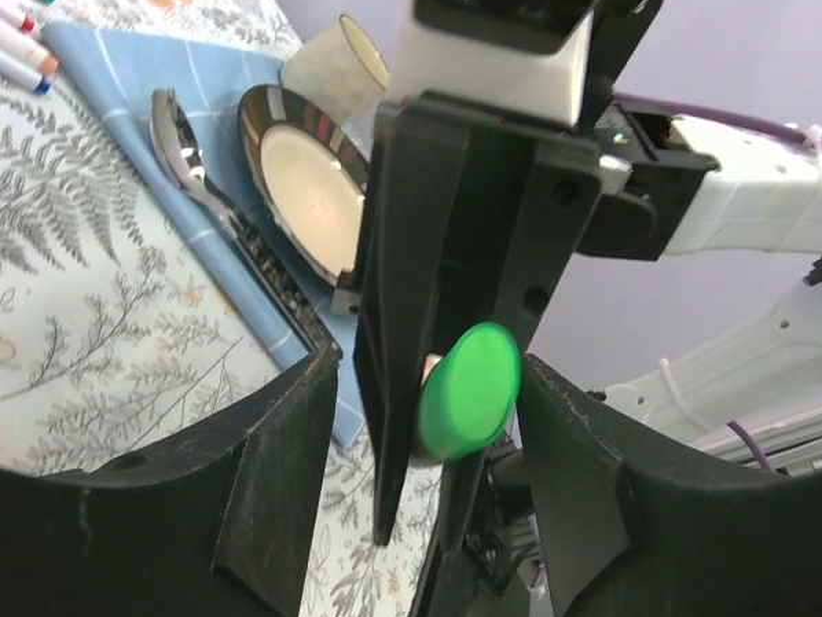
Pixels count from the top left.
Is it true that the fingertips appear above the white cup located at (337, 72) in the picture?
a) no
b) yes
a
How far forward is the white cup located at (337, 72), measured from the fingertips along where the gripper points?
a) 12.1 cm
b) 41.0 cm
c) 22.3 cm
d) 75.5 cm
b
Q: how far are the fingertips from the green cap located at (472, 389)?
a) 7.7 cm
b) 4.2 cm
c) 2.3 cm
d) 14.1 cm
b
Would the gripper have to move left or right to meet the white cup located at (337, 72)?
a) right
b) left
b
